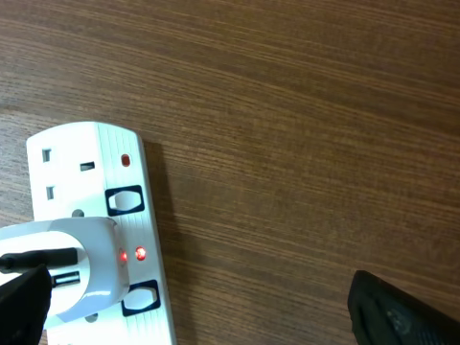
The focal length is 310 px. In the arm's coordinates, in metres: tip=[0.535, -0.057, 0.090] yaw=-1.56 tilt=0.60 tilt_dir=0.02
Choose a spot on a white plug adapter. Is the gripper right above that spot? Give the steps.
White plug adapter: pixel (104, 262)
Spot straight below the gripper: (201, 255)
Error right in the image ≈ -0.044 m
Error up in the image ≈ 0.001 m
Image right, in the arm's axes = (cos(yaw), sin(yaw)) = (cos(-1.56), sin(-1.56)) = (0.011, -1.000)
Image up, in the arm's axes = (-sin(yaw), cos(yaw)) = (1.000, 0.011)
Move = error right * image right + error up * image up = -0.044 * (0.011, -1.000) + 0.001 * (1.000, 0.011) = (0.001, 0.044) m
New position = tip + move = (0.535, -0.057) + (0.001, 0.044) = (0.536, -0.013) m
Distance to move = sqrt(0.001^2 + 0.044^2) = 0.044 m
Lined up (within 0.02 m)? 0.044 >= 0.02, so no
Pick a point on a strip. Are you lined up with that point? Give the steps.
Strip: pixel (99, 172)
Spot straight below the gripper: (201, 255)
Error right in the image ≈ -0.058 m
Error up in the image ≈ 0.048 m
Image right, in the arm's axes = (cos(yaw), sin(yaw)) = (cos(-1.56), sin(-1.56)) = (0.011, -1.000)
Image up, in the arm's axes = (-sin(yaw), cos(yaw)) = (1.000, 0.011)
Move = error right * image right + error up * image up = -0.058 * (0.011, -1.000) + 0.048 * (1.000, 0.011) = (0.047, 0.059) m
New position = tip + move = (0.535, -0.057) + (0.047, 0.059) = (0.582, 0.002) m
Distance to move = sqrt(0.047^2 + 0.059^2) = 0.075 m
Lined up (within 0.02 m)? 0.075 >= 0.02, so no
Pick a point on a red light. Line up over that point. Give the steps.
Red light: pixel (141, 253)
Spot straight below the gripper: (201, 255)
Error right in the image ≈ -0.033 m
Error up in the image ≈ 0.002 m
Image right, in the arm's axes = (cos(yaw), sin(yaw)) = (cos(-1.56), sin(-1.56)) = (0.011, -1.000)
Image up, in the arm's axes = (-sin(yaw), cos(yaw)) = (1.000, 0.011)
Move = error right * image right + error up * image up = -0.033 * (0.011, -1.000) + 0.002 * (1.000, 0.011) = (0.002, 0.033) m
New position = tip + move = (0.535, -0.057) + (0.002, 0.033) = (0.537, -0.024) m
Distance to move = sqrt(0.002^2 + 0.033^2) = 0.033 m
Lined up before the move (within 0.02 m)? 0.033 >= 0.02, so no
